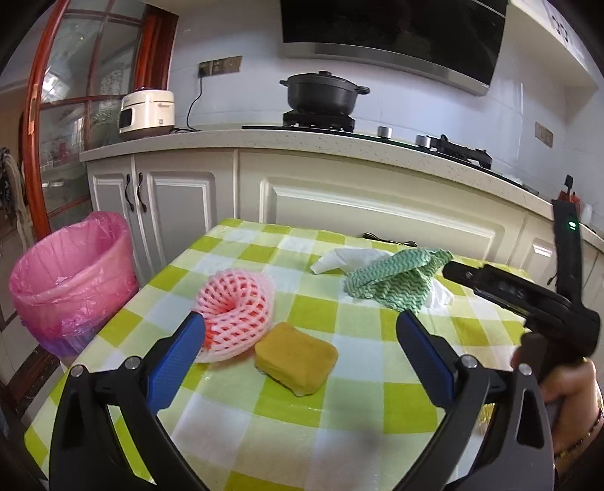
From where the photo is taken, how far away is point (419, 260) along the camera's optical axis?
25.5 centimetres

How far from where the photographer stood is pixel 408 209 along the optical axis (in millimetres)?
464

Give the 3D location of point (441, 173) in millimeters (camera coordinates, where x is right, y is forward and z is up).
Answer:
(278, 385, 149)

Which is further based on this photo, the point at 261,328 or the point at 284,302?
the point at 284,302

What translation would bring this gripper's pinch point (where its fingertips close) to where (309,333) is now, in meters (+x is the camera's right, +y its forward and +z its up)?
(0.009, 0.117, -0.060)

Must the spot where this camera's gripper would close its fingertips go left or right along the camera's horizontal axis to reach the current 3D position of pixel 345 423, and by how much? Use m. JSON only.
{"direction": "right", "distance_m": 0.038}

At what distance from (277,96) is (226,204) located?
2.229 ft

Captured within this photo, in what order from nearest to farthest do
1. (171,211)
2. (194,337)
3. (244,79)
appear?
1. (194,337)
2. (171,211)
3. (244,79)

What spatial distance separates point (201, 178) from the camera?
536 millimetres

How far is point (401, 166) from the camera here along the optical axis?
40.0 cm

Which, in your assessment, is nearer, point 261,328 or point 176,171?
point 261,328

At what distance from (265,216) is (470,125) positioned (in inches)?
39.93

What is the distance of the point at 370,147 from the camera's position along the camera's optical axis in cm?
39.8

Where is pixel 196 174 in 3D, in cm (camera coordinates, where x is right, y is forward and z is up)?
(-26.9, 53.3, 18.9)

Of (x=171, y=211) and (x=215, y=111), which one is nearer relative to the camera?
(x=171, y=211)

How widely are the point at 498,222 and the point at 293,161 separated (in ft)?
1.687

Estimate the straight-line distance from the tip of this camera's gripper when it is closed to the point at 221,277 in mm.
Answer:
104

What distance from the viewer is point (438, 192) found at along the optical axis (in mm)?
424

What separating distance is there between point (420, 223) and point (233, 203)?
0.442 m

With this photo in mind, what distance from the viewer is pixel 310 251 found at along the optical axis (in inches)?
16.28

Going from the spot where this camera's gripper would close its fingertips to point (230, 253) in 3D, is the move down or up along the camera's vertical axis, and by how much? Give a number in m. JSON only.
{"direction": "up", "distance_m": 0.026}

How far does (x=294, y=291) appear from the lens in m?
0.311

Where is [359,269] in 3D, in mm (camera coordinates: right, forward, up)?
(81, 315, -28)

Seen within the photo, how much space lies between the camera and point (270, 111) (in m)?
0.933

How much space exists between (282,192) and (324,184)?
96mm

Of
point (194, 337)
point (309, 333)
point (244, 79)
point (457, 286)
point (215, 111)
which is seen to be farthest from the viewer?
point (215, 111)

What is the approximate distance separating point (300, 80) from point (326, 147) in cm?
32.4
